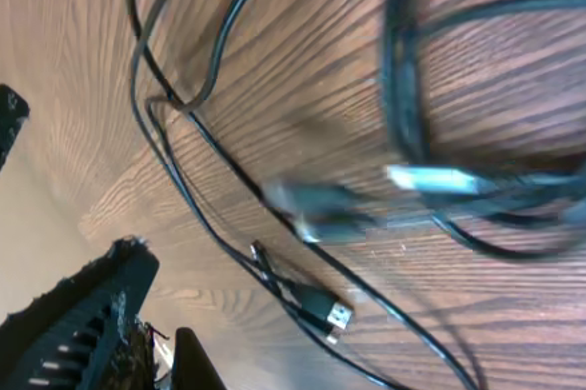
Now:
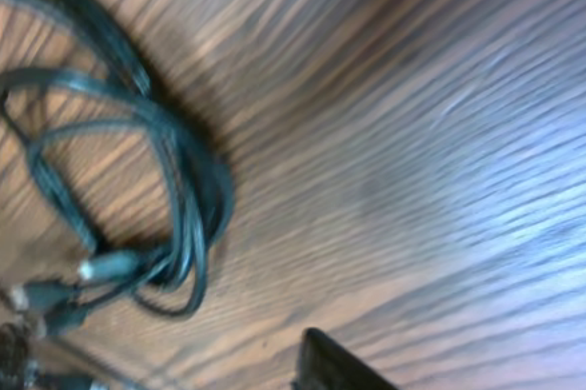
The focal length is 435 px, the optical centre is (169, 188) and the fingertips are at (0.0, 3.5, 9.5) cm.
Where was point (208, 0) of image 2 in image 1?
out of view
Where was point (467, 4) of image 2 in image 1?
out of view
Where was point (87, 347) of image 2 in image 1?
[349, 265]
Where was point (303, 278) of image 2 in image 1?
out of view
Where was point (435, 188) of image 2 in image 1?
out of view
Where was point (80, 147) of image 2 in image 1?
[486, 37]
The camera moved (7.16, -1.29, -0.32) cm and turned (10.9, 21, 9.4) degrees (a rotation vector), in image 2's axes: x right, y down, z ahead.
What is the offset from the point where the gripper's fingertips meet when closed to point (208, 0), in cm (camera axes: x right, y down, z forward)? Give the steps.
Same point in image 1: out of view, so can't triangulate
Depth by eye ≈ 11.6 cm
Right of the camera = (x - centre x) × depth / focal length = (208 - 169) × 11.6 / 435 = 1.0 cm
Down from the camera = (y - centre y) × depth / focal length = (0 - 188) × 11.6 / 435 = -5.0 cm
Offset = (right, down, depth) - fingertips = (1.0, -5.0, 11.6) - (0.0, 3.5, 9.5) = (1.0, -8.5, 2.1) cm
If I closed now, would that point be between the fingertips? no
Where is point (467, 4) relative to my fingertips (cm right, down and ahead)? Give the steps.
Same point in image 1: out of view, so can't triangulate
Depth by eye ≈ 9.1 cm
Right of the camera = (x - centre x) × depth / focal length = (467 - 169) × 9.1 / 435 = 6.2 cm
Down from the camera = (y - centre y) × depth / focal length = (4 - 188) × 9.1 / 435 = -3.8 cm
Offset = (right, down, depth) - fingertips = (6.2, -3.8, 9.1) - (0.0, 3.5, 9.5) = (6.2, -7.3, -0.4) cm
If I closed now, would that point be between the fingertips? no
